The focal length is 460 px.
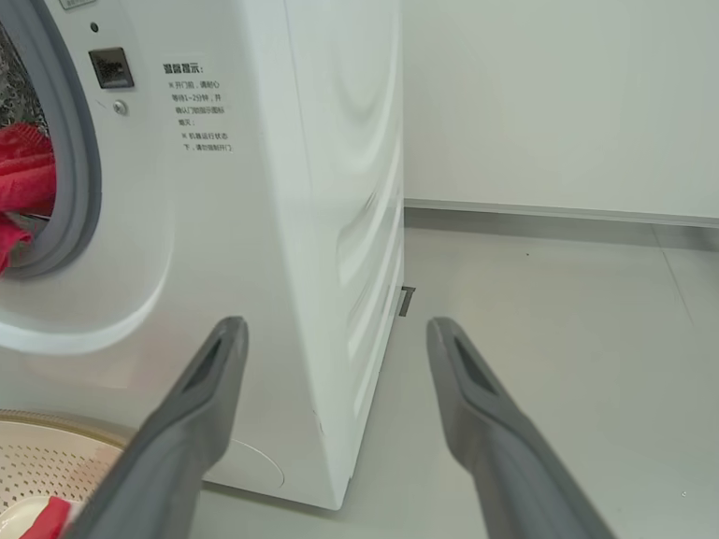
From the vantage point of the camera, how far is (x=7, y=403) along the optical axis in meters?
0.484

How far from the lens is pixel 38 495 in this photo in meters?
0.491

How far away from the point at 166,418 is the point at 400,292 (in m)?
0.753

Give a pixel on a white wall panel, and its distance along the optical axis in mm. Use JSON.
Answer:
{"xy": [619, 75], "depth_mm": 747}

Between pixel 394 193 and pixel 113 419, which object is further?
pixel 394 193

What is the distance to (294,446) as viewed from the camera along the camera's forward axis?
1.321 feet

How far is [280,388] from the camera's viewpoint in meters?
0.354

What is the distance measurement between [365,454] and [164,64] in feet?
1.557

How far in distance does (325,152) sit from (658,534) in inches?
19.60

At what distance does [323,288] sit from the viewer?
35.7 centimetres

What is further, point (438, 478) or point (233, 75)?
point (438, 478)

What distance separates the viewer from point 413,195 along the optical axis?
3.068 ft

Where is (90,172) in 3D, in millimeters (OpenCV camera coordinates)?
(-181, -65, 297)

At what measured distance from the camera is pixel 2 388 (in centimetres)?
46.3

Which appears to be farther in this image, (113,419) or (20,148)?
(113,419)

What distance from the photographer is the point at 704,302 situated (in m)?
0.763

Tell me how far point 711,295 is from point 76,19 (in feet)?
2.979

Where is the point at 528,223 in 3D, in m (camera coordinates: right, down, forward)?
(0.346, -0.094, 1.017)
